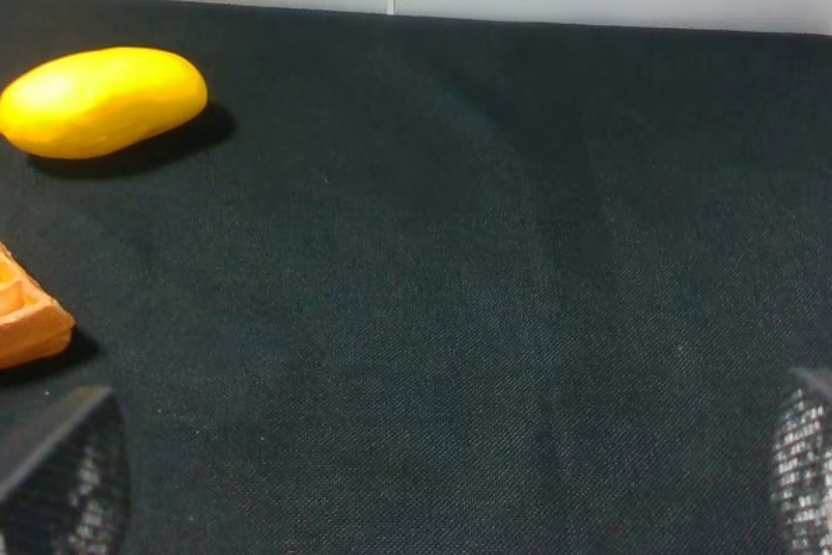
### Distance between end-effector fingertips and the mango at pixel (x=94, y=103)?
39.8 centimetres

